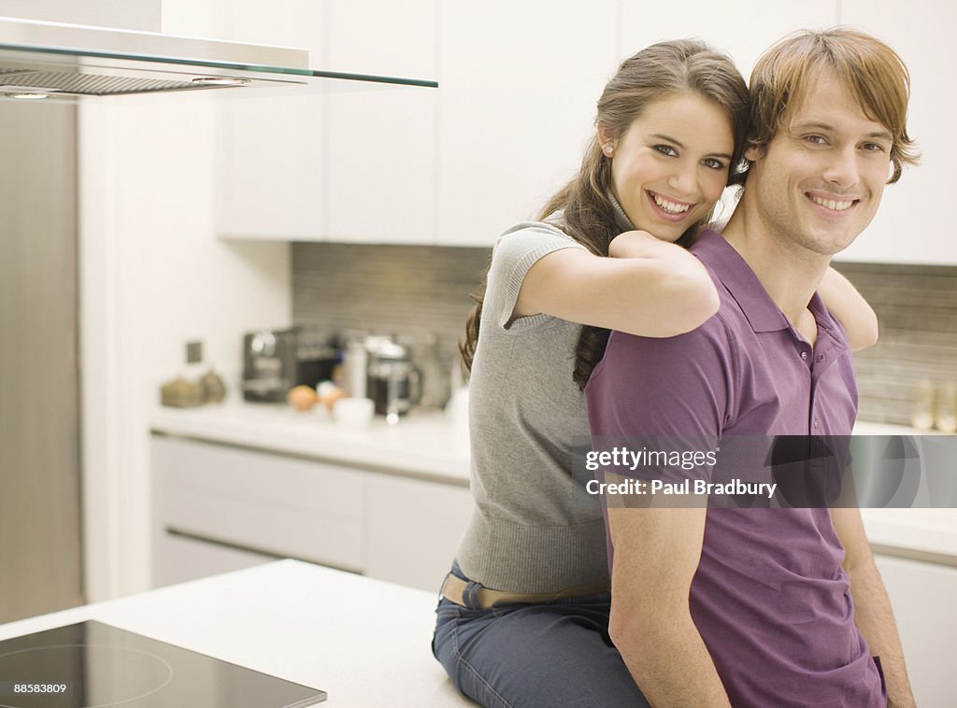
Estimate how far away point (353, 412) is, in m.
3.27
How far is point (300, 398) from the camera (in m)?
3.45
